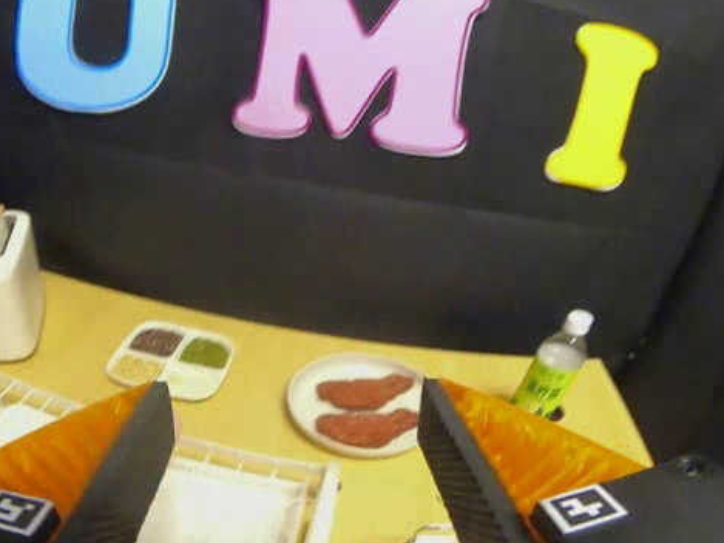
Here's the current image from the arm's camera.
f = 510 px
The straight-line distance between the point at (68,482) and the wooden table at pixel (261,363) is 0.596 meters.
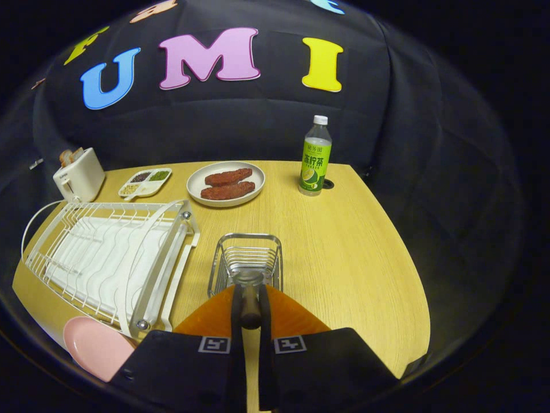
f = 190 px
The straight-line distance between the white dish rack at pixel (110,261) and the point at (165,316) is 0.175 meters.
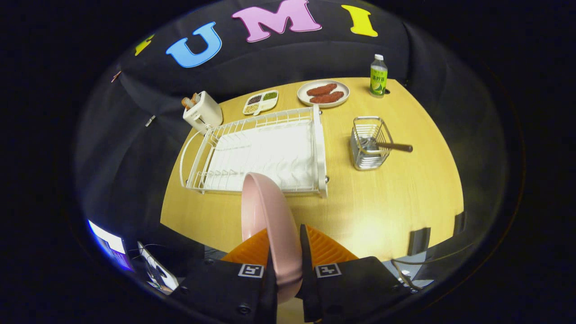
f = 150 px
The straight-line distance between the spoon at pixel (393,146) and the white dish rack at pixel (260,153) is 0.342 meters.
